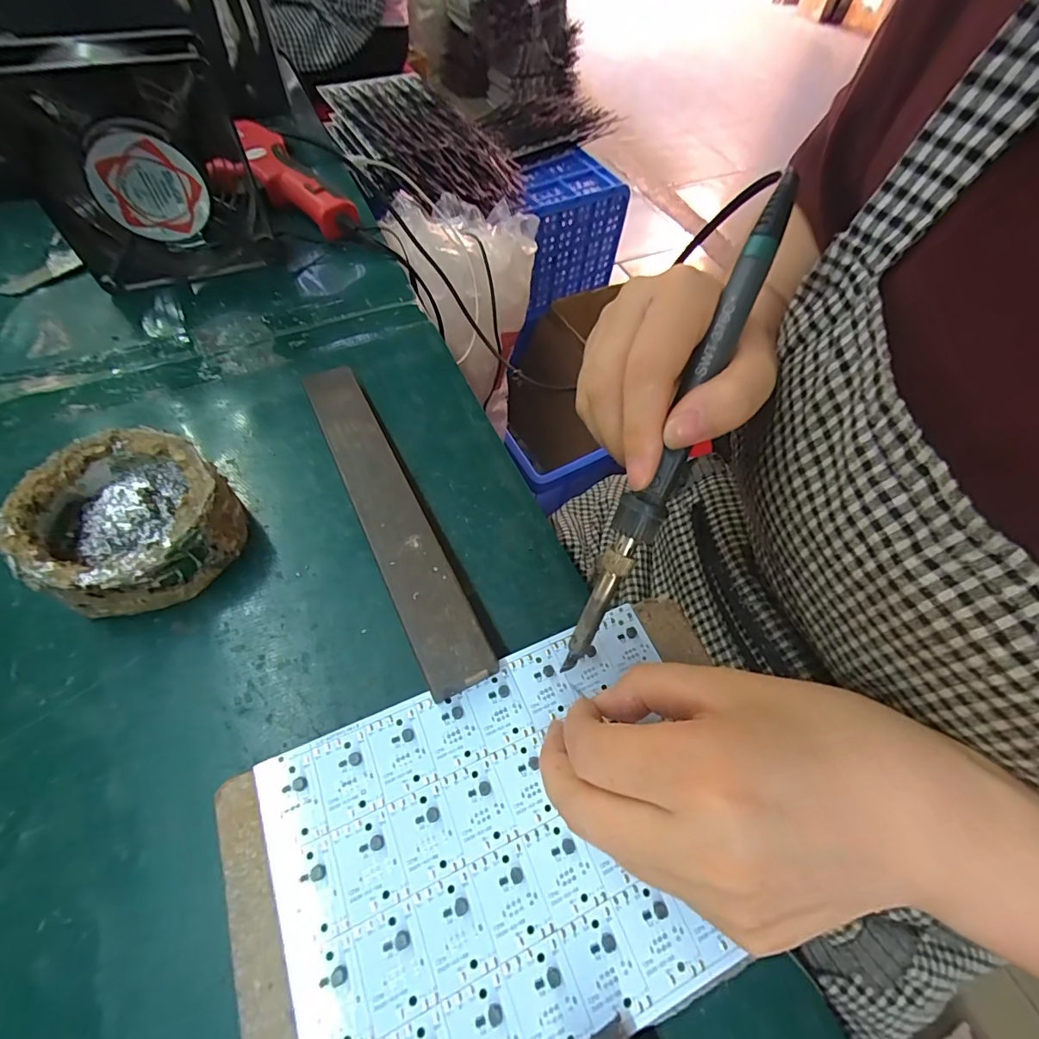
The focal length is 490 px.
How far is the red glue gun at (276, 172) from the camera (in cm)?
39.1
